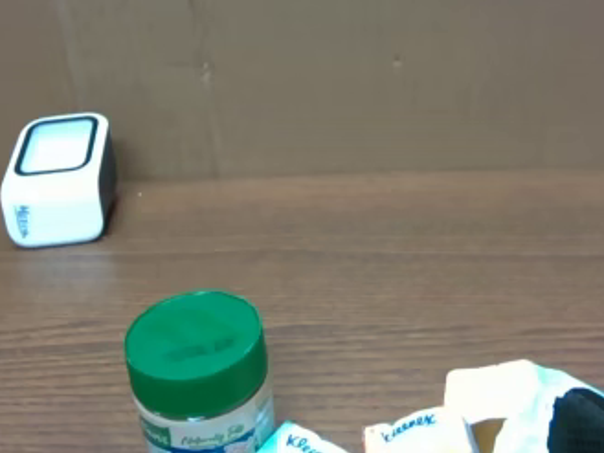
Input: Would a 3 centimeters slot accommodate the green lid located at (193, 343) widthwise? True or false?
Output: false
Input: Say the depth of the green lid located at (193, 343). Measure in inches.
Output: ~10.6 inches
